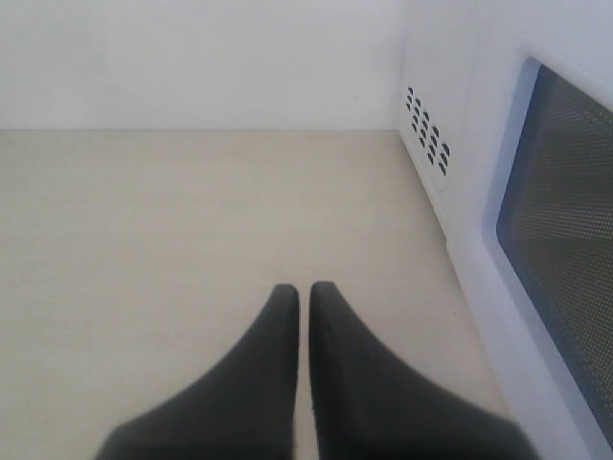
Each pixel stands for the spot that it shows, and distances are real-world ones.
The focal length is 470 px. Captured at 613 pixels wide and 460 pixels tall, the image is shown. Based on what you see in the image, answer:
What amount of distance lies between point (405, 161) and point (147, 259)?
326mm

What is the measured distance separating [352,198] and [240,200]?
0.399 feet

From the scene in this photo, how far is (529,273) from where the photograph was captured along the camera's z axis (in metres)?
0.285

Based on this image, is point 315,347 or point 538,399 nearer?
point 315,347

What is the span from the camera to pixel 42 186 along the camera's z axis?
1.761 feet

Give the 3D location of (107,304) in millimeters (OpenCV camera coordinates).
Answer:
(-157, 76, 378)

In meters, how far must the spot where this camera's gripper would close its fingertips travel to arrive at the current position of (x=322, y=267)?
0.296

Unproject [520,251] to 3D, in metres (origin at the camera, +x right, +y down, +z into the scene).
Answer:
(0.135, 0.027, 0.296)

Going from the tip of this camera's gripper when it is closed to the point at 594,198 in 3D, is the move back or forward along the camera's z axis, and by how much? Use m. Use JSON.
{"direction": "forward", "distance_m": 0.103}

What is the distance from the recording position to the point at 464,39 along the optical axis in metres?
0.363

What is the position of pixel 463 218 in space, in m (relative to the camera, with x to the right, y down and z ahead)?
(0.124, 0.008, 0.369)

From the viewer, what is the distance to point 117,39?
57.7 centimetres

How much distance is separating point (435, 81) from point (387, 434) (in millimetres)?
427

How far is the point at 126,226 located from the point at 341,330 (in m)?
0.421

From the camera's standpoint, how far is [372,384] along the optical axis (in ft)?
0.230

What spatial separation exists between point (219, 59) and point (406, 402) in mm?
575

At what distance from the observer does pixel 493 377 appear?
31.7 centimetres

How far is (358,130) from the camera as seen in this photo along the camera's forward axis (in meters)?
0.651

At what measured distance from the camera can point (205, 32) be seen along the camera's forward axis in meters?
0.566

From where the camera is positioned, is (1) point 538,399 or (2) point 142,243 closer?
(1) point 538,399

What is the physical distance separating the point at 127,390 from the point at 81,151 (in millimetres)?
393

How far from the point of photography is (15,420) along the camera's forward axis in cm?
29.4

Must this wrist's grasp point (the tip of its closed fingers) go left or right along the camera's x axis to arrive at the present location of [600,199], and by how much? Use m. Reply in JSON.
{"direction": "right", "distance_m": 0.134}

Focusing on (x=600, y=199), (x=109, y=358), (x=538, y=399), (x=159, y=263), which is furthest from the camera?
(x=159, y=263)

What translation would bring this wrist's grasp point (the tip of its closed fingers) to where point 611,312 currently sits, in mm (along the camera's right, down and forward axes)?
(133, 14, 90)

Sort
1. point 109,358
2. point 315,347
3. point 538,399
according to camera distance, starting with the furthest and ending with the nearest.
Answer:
1. point 109,358
2. point 538,399
3. point 315,347

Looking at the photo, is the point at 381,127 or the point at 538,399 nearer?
the point at 538,399
